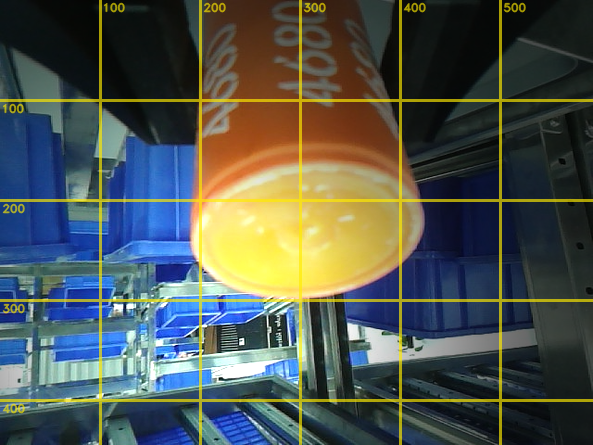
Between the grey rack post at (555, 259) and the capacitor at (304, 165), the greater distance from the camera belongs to the grey rack post.
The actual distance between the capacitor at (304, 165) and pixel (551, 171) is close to fifty-three centimetres.
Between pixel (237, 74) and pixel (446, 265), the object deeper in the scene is pixel (446, 265).
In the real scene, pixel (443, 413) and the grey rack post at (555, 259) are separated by fifty-one centimetres, point to point.
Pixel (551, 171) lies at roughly fifty-two centimetres from the camera.
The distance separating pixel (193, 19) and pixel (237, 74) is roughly thirty-three centimetres.
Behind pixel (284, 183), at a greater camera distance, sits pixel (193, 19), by thirty centimetres.
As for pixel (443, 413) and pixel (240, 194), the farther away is pixel (443, 413).
